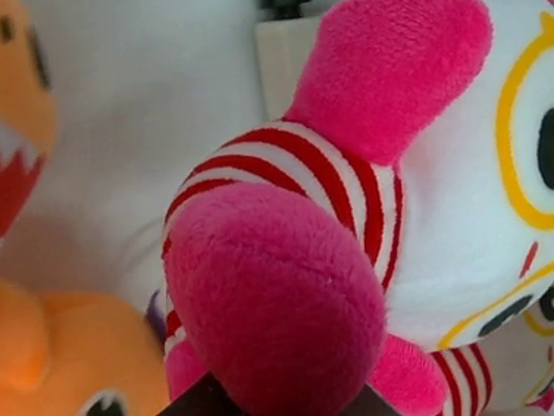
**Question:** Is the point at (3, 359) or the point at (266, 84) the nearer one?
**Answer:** The point at (3, 359)

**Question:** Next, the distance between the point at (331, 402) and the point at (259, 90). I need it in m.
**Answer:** 0.241m

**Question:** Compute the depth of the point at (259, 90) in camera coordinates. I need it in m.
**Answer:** 0.305m

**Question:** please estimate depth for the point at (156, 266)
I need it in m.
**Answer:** 0.291m

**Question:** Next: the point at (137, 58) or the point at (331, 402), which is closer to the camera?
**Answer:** The point at (331, 402)

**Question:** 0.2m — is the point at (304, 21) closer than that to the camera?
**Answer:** No

